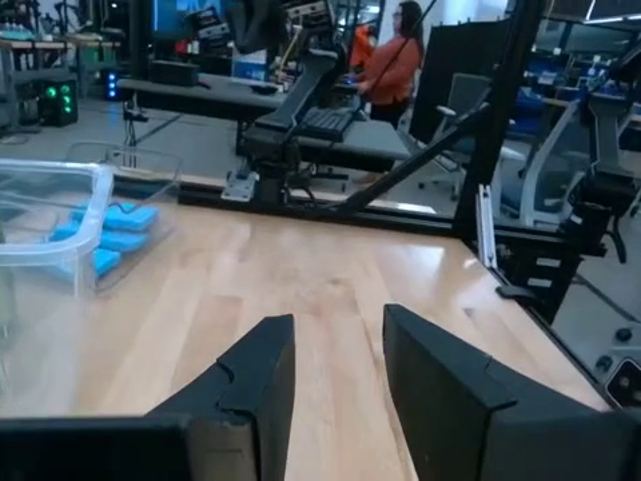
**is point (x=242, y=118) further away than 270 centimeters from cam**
No.

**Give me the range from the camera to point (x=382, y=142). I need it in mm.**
1284 millimeters.

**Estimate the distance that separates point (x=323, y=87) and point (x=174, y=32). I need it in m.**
0.626 meters.

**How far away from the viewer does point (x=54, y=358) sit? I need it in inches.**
11.3 inches.

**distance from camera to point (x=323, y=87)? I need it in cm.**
79.0 centimeters.

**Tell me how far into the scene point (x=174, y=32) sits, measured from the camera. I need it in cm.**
116.5 centimeters.

